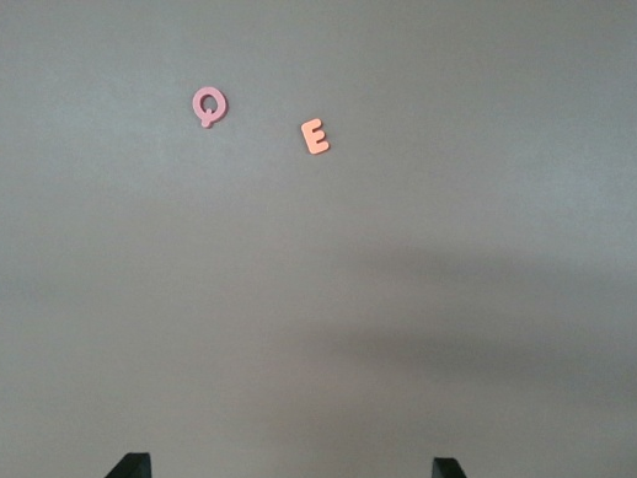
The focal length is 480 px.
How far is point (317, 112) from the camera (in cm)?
48.2
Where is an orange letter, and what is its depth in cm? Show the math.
Location: (311, 129)
Endpoints: (309, 120), (321, 153)
Apparent size = √((321 − 309)² + (153 − 120)²) = 35 px
Real size ≈ 3.4 cm
Distance = focal length × real size / apparent size = 480 × 3.4 / 35 = 46.6 cm
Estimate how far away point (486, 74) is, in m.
0.476
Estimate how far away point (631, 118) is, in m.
0.488
